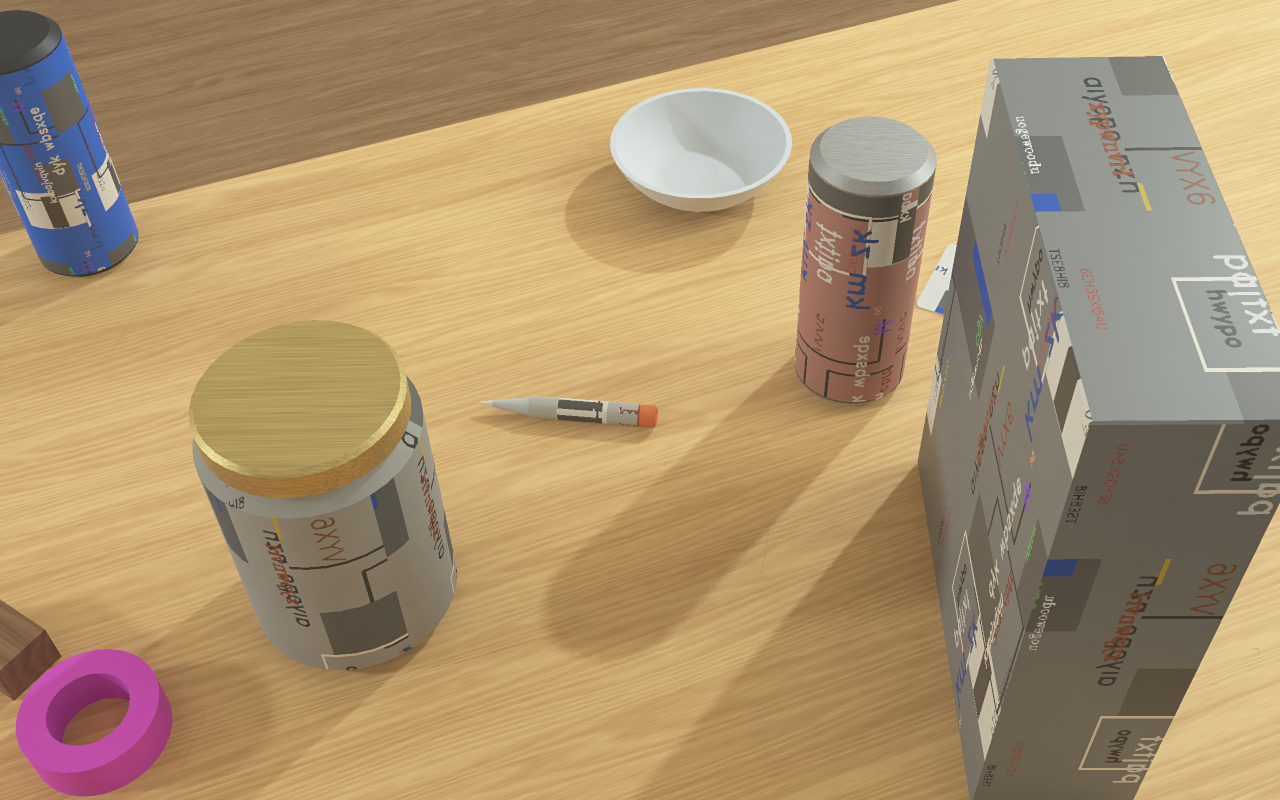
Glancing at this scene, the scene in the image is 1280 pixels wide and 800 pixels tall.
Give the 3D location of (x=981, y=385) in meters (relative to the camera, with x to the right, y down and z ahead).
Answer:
(0.123, -0.005, 0.497)

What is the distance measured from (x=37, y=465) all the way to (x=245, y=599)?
0.138 metres

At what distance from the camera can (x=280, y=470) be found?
1.572 feet

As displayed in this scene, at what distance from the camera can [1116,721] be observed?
1.554 feet

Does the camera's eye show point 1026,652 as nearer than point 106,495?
Yes

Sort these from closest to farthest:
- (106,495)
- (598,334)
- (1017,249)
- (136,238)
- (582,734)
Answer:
(1017,249)
(582,734)
(106,495)
(598,334)
(136,238)

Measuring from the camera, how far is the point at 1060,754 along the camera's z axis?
491 millimetres

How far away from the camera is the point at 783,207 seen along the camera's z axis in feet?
2.507

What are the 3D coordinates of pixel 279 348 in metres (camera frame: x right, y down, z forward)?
(-0.136, -0.019, 0.520)

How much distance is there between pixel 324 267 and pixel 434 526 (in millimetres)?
245

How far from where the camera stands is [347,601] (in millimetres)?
530

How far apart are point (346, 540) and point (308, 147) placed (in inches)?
76.63

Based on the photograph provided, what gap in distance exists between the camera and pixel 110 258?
29.03 inches

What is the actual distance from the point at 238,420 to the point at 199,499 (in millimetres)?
156

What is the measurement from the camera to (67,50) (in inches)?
26.46

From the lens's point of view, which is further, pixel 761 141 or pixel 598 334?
pixel 761 141

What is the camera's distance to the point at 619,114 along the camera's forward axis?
82.8cm
